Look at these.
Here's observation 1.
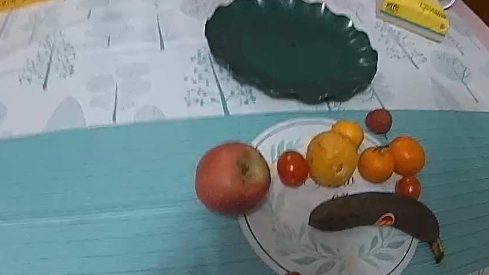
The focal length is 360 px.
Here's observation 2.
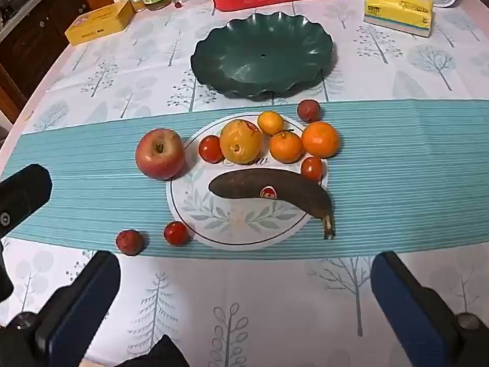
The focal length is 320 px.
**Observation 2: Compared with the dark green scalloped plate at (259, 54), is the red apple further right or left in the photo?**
Left

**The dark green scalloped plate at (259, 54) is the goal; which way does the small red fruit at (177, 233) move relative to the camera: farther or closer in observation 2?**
Farther

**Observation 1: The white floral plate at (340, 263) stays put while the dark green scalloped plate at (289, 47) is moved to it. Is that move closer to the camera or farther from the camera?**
Closer

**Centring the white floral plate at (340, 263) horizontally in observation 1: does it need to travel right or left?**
Left

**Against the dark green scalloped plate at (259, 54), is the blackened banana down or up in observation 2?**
Down

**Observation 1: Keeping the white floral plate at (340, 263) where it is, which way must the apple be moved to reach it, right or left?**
Right

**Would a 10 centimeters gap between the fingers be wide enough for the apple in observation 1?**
Yes

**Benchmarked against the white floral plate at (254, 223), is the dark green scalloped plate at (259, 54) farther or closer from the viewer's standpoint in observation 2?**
Farther

